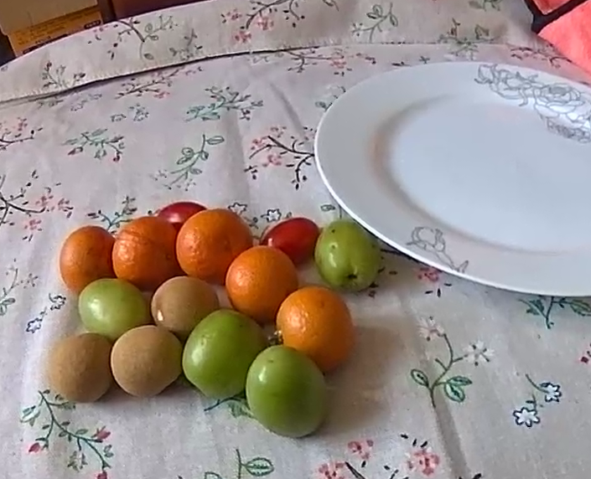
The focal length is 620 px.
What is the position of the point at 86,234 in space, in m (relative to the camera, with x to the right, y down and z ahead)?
(-0.096, -0.005, 0.276)

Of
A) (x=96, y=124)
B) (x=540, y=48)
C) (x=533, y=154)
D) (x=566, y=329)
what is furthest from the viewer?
(x=540, y=48)

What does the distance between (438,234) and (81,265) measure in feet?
0.516

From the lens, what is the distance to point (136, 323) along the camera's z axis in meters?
0.247

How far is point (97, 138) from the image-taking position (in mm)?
384

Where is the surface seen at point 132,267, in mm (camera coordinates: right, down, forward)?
(-71, 11, 266)

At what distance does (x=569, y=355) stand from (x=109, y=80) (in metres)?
0.375

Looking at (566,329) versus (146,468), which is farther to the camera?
(566,329)

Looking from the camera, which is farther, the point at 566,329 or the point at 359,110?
the point at 359,110

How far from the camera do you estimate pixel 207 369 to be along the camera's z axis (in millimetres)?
222

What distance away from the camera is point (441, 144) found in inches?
12.93

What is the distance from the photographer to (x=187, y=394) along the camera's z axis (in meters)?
0.239

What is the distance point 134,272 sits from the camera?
0.266 meters

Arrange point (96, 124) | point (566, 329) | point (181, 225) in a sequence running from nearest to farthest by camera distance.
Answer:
point (566, 329), point (181, 225), point (96, 124)

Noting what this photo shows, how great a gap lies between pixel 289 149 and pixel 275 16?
0.145 metres

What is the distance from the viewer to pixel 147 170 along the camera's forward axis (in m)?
0.353

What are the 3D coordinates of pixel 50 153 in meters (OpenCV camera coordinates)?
(-0.158, -0.059, 0.380)

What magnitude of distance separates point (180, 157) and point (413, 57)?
17.8 centimetres

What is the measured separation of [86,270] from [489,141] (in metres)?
0.218

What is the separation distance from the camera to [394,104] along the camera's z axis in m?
0.350

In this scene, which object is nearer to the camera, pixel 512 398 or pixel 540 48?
pixel 512 398

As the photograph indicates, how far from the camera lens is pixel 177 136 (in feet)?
1.207

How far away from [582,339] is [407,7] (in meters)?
0.294
